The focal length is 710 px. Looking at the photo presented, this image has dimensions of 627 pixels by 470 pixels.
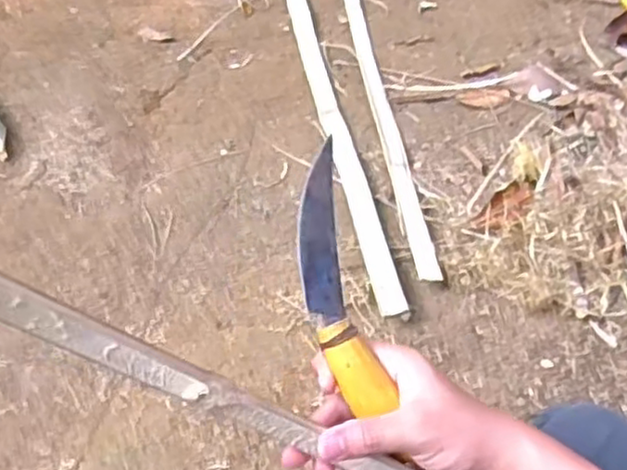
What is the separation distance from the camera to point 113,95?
48.60 inches

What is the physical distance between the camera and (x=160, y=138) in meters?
1.164

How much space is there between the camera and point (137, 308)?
37.55 inches

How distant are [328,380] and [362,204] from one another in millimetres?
591

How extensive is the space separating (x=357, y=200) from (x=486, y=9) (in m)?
0.616

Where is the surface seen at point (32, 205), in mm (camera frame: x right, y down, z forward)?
(-416, -44, 1054)

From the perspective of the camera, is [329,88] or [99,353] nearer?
[99,353]

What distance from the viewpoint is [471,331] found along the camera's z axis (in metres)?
0.915

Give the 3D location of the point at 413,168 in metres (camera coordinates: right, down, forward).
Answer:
(0.155, -0.103, 1.090)

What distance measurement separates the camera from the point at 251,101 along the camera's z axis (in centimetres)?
122.1

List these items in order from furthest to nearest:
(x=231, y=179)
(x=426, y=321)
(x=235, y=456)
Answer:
(x=231, y=179), (x=426, y=321), (x=235, y=456)

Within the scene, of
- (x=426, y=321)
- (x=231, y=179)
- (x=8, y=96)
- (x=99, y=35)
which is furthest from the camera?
(x=99, y=35)

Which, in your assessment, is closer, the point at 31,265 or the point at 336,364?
the point at 336,364

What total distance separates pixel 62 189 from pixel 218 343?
1.236 ft

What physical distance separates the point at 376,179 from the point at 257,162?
198 mm

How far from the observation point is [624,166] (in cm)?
100.0

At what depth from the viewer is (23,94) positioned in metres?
1.227

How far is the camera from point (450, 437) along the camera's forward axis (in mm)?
431

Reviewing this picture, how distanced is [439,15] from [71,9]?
2.414 ft

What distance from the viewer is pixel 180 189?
1076mm

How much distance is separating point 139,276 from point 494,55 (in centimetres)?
75.5

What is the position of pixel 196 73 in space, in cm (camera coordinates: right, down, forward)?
(-21.3, -29.5, 128.2)

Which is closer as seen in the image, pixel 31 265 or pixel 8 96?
pixel 31 265
